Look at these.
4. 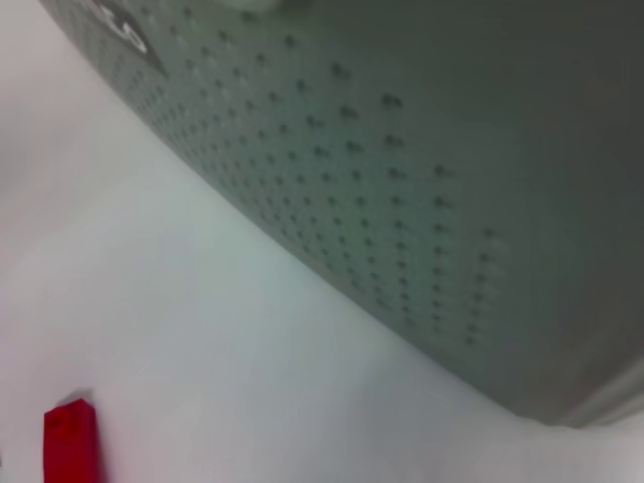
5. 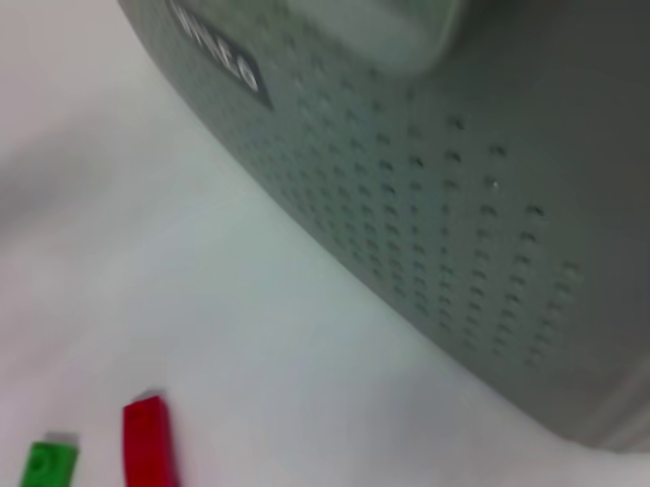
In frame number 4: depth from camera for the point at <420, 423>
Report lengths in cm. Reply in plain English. About 20.5 cm from the camera.
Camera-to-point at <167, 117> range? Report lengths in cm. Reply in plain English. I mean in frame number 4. 20.6 cm.
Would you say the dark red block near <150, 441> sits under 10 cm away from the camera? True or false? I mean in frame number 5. False.
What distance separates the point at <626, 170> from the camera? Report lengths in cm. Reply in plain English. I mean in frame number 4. Its depth is about 6.7 cm.
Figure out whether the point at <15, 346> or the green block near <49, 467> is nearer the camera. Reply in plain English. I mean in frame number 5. The green block near <49, 467> is the nearer one.
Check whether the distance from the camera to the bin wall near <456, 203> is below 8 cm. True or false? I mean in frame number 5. False.
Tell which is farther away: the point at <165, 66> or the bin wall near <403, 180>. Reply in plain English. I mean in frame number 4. The point at <165, 66>, I'd say.
